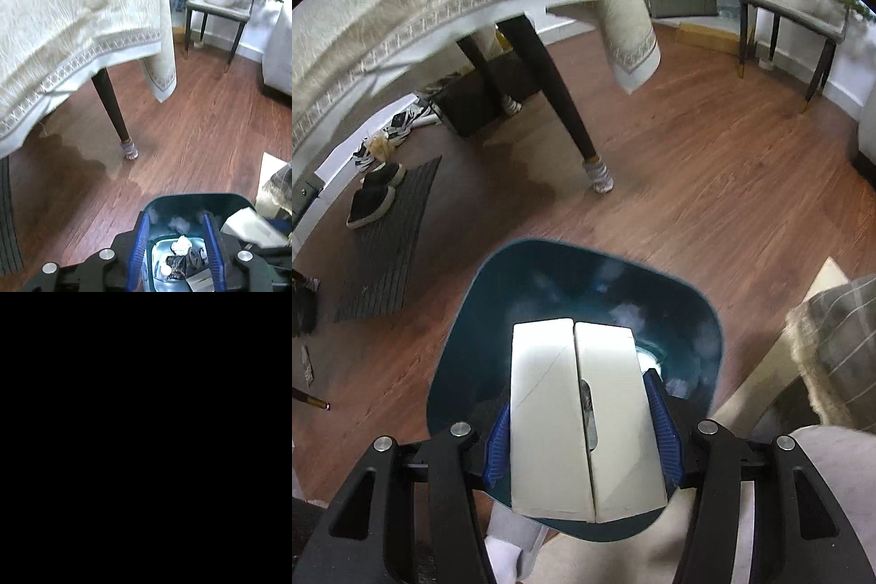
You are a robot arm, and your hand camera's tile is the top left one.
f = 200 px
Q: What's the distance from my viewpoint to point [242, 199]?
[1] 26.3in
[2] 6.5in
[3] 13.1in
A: 3
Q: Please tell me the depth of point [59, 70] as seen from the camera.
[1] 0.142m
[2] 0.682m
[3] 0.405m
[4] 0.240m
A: 4
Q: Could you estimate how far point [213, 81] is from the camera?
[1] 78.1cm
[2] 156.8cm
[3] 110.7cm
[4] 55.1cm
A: 3
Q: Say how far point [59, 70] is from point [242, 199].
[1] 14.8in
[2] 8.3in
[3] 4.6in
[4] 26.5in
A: 1
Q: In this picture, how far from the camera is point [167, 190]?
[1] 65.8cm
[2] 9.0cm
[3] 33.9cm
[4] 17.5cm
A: 1
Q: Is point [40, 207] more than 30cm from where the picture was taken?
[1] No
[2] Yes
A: 2
